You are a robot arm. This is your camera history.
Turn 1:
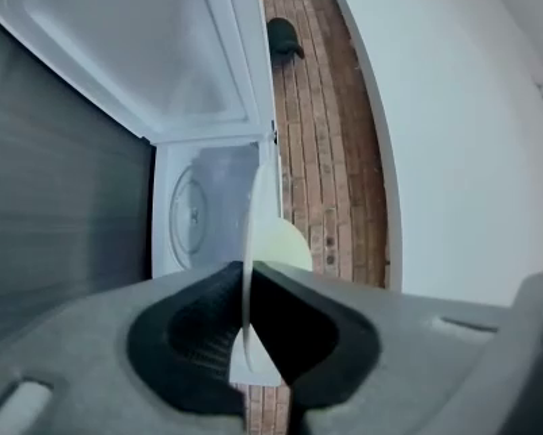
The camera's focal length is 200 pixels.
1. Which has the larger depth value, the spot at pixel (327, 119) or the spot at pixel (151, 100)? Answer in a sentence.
Depth comparison of the spot at pixel (327, 119) and the spot at pixel (151, 100): the farther is the spot at pixel (327, 119).
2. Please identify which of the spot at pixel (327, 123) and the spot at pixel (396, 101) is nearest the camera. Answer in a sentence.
Comparing how far the spot at pixel (327, 123) and the spot at pixel (396, 101) are from the camera, the nearer is the spot at pixel (396, 101).
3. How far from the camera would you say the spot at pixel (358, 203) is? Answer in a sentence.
The range from the camera to the spot at pixel (358, 203) is 81.8 centimeters.
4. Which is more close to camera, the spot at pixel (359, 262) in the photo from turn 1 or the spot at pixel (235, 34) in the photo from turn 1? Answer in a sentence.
Of the spot at pixel (359, 262) in the photo from turn 1 and the spot at pixel (235, 34) in the photo from turn 1, the one in front from the camera's view is the spot at pixel (235, 34) in the photo from turn 1.
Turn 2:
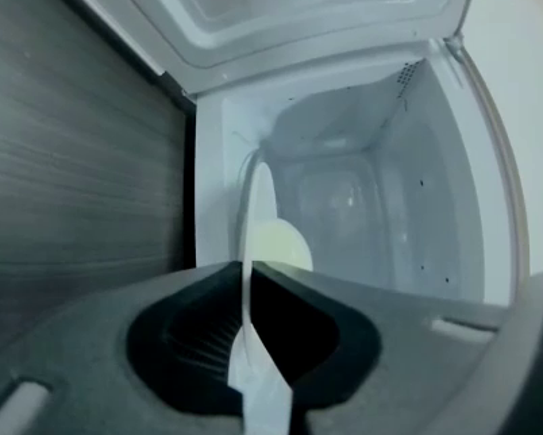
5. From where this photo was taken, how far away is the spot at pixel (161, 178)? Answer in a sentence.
The camera is separated from the spot at pixel (161, 178) by 14.1 centimeters.
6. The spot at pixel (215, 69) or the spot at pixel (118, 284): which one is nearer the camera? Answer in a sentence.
Of the spot at pixel (215, 69) and the spot at pixel (118, 284), the lower depth value goes to the spot at pixel (118, 284).
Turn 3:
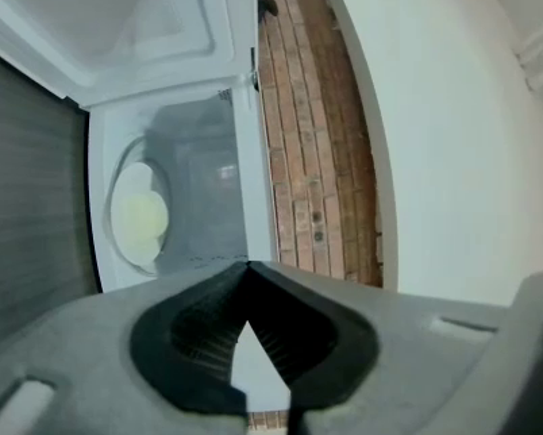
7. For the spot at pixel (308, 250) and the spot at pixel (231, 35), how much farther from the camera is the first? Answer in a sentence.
The depth of the spot at pixel (308, 250) minus the depth of the spot at pixel (231, 35) comes out to 63.7 centimeters.
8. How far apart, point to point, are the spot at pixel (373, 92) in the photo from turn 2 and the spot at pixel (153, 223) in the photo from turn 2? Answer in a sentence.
In the real scene, the spot at pixel (373, 92) in the photo from turn 2 and the spot at pixel (153, 223) in the photo from turn 2 are separated by 22.8 centimeters, point to point.
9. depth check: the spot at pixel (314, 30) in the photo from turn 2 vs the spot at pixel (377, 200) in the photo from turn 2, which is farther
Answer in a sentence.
Of the spot at pixel (314, 30) in the photo from turn 2 and the spot at pixel (377, 200) in the photo from turn 2, the more distant from the viewpoint is the spot at pixel (377, 200) in the photo from turn 2.
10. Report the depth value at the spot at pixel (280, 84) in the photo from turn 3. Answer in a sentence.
The estimated depth of the spot at pixel (280, 84) in the photo from turn 3 from the camera is 66.9 centimeters.
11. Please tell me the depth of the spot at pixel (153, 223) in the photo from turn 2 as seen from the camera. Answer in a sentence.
Looking through the camera, the spot at pixel (153, 223) in the photo from turn 2 is about 13.2 centimeters away.
